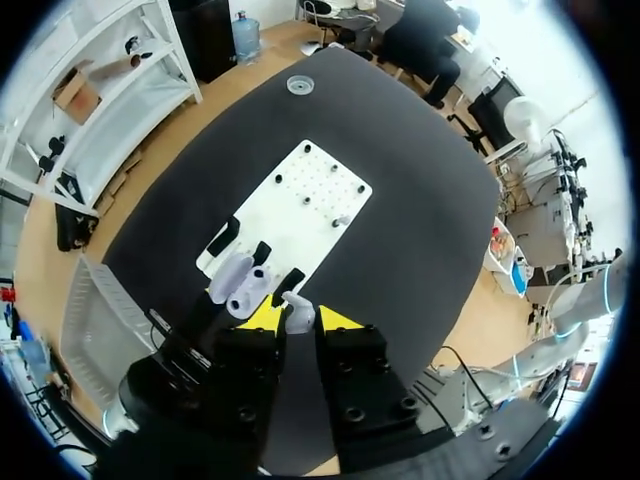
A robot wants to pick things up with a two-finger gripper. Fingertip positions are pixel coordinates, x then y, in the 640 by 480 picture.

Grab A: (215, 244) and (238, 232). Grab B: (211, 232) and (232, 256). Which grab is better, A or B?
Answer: B

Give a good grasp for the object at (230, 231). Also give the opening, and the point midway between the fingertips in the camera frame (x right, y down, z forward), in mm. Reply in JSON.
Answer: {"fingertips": [[217, 230], [236, 247]], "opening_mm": 43, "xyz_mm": [-127, 9, 316]}

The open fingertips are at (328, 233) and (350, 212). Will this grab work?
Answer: Yes

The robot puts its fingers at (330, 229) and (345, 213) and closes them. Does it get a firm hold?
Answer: Yes

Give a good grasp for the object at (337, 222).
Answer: [[338, 213], [339, 233]]

